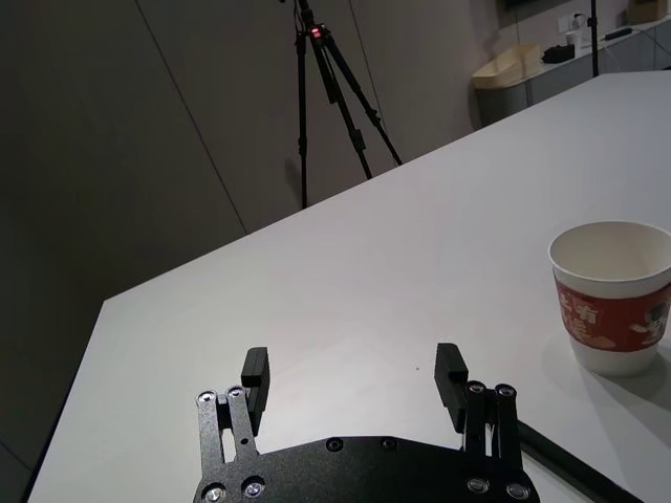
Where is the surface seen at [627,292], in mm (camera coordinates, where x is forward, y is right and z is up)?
(307, 221, -28)

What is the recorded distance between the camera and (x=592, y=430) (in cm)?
33.2

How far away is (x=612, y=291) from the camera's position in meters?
0.311

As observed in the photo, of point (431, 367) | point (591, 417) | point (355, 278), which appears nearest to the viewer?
point (591, 417)

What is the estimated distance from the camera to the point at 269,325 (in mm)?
638

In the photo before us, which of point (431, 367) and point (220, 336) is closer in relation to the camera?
point (431, 367)

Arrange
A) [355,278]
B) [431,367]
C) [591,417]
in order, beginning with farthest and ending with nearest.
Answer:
[355,278] → [431,367] → [591,417]

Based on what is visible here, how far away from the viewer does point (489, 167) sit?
0.807 m

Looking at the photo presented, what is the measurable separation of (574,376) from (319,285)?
0.397 meters

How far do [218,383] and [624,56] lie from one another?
321.1 cm

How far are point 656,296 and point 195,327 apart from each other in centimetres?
64.8

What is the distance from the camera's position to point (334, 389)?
47.1 centimetres

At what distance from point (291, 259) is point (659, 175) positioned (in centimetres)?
60.5

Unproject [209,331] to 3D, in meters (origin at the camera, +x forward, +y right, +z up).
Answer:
(0.695, -0.211, -0.128)

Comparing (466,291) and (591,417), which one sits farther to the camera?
(466,291)

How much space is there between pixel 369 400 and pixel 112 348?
58.2 centimetres

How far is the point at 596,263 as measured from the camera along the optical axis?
37.2cm

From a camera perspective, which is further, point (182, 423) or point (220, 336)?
point (220, 336)

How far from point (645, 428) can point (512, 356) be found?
12.1 cm

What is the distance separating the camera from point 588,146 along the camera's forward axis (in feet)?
2.411

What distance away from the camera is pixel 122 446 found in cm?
52.6

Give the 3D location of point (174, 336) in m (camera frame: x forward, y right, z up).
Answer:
(0.726, -0.282, -0.143)

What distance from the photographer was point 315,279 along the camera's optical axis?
704 mm
